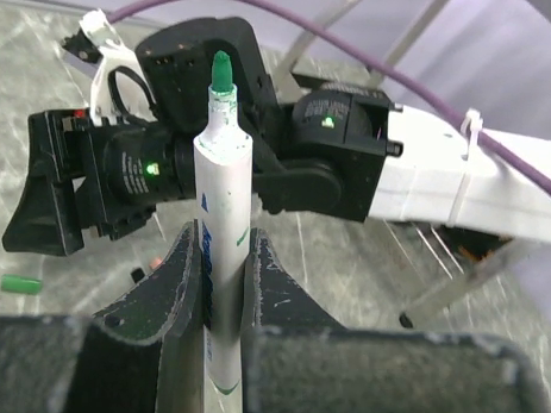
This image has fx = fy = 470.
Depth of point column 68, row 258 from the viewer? That's 428mm.
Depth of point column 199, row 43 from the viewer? That's 255mm.
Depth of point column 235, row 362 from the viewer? That's 133mm.
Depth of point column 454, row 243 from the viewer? That's 717mm.
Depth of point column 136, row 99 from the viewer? That's 362mm.
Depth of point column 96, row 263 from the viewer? That's 440mm.
